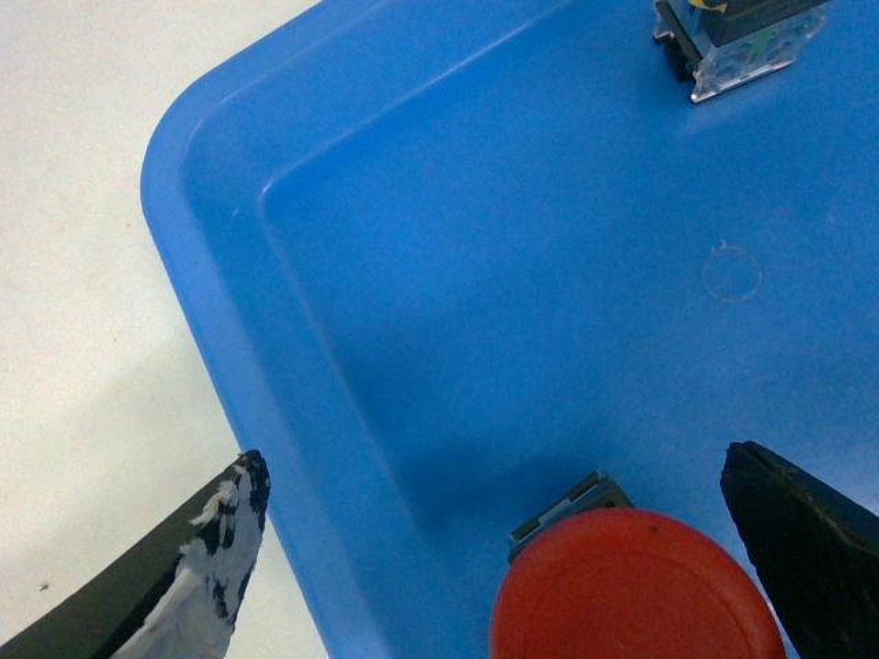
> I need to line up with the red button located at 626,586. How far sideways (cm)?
About 1.3 centimetres right, I think.
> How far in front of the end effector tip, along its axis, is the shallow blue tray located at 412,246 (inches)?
That'd be 3.3 inches.
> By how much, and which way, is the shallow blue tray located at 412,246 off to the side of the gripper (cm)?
2.0 centimetres left to line up with the shallow blue tray located at 412,246.
